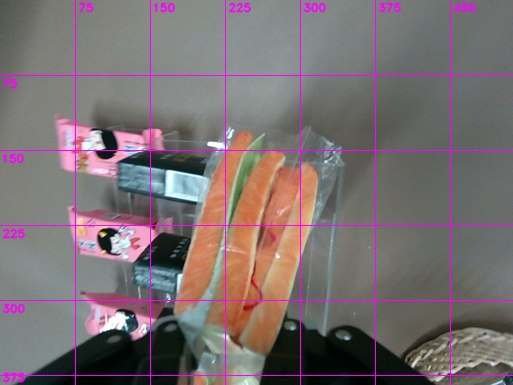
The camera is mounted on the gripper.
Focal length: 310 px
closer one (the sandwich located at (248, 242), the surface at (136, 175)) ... the sandwich located at (248, 242)
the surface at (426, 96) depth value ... 31.4 centimetres
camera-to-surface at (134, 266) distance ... 24.9 centimetres
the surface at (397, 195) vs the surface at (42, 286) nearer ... the surface at (397, 195)
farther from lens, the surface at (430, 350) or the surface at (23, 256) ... the surface at (23, 256)
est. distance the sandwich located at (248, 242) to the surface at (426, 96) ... 28.2 centimetres
